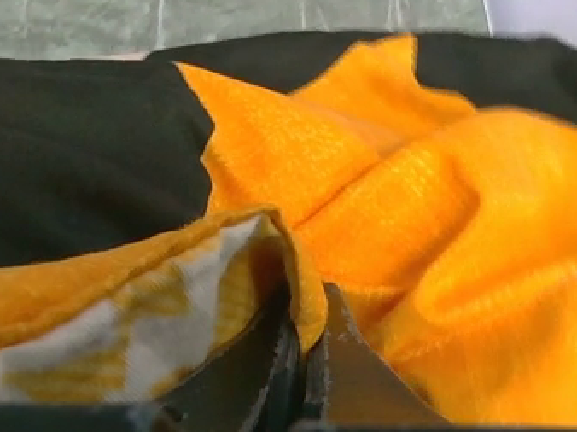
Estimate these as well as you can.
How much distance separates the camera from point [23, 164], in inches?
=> 8 in.
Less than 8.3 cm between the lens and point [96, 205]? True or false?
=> False.
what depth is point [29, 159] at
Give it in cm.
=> 19 cm.
